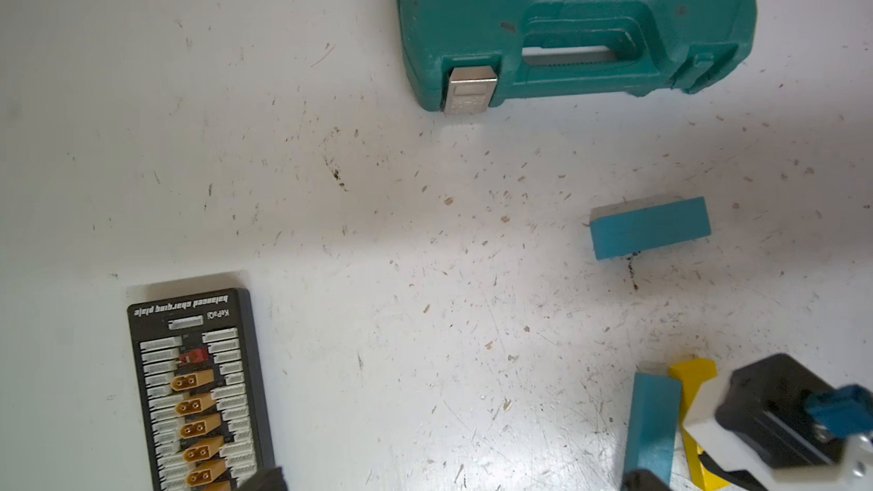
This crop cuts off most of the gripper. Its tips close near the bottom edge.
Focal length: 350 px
(1) In the direction the gripper is pointing, how far off is the lone blue block at x=648, y=226?
A) 20 cm
B) 9 cm
Solution: A
(2) left or right of the jaws: the lone blue block at x=648, y=226
A) left
B) right
Solution: B
